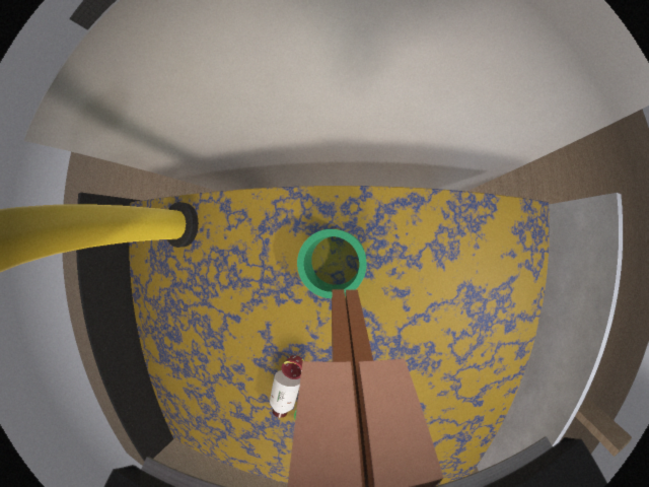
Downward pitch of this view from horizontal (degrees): 80°
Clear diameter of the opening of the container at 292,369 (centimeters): 3.2 centimetres
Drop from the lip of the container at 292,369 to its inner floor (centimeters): 2.0 centimetres
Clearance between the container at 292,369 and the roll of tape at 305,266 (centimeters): 13.4 centimetres
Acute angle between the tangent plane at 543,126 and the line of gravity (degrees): 0°
